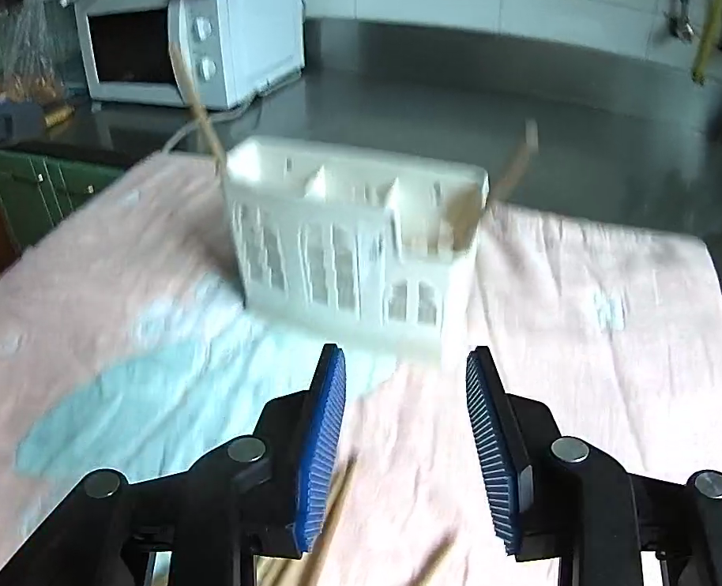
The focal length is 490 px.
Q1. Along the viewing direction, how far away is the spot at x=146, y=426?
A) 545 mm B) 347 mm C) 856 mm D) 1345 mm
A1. B

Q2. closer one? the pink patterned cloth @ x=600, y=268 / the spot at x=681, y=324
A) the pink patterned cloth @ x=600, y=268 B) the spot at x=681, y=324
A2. B

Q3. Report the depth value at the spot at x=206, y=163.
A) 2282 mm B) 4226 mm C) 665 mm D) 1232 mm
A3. C

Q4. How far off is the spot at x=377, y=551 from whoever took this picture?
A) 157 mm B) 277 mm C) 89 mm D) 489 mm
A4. B

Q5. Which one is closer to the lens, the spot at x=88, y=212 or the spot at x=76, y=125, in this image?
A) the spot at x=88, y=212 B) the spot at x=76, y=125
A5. A

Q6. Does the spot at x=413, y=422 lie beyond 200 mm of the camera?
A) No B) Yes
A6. B

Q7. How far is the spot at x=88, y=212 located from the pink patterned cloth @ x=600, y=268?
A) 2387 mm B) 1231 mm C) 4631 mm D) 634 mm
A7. D

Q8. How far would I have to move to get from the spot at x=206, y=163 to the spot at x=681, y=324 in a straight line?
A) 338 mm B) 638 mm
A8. B

